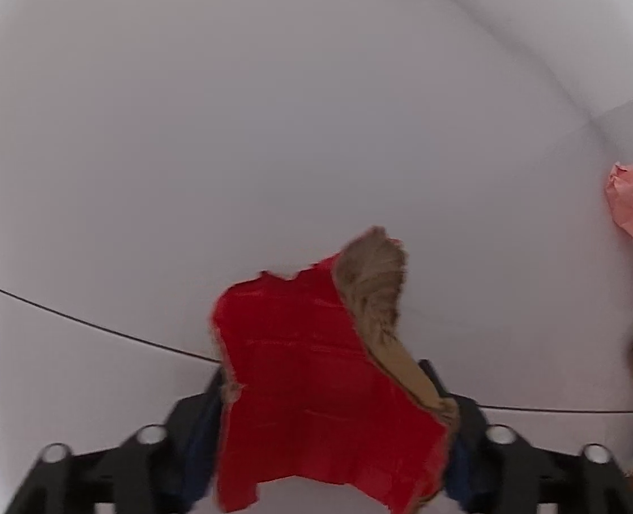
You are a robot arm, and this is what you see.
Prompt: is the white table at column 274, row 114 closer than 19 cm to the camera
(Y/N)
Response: Y

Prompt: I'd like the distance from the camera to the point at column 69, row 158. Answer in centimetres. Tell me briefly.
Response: The depth is 12.4 cm.

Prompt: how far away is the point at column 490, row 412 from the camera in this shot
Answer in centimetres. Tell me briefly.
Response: Maybe 13.0 cm.

